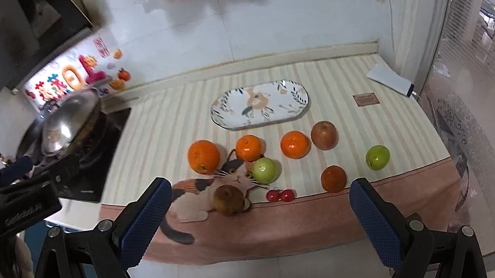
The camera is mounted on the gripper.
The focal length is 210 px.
Hey, quick one: is the big orange near (204, 156) or the long oval plate near (224, 104) the smaller object in real life? Answer: The big orange
Going by the photo, to move the dark orange fruit near (334, 178) to where the big orange near (204, 156) is, would you go right or left? Answer: Left
Looking from the green apple near (265, 170) in the image, is the long oval plate near (224, 104) up or down? Answer: Up
Does the red-brown apple near (324, 134) measure under 10 centimeters across? Return a boolean. Answer: True
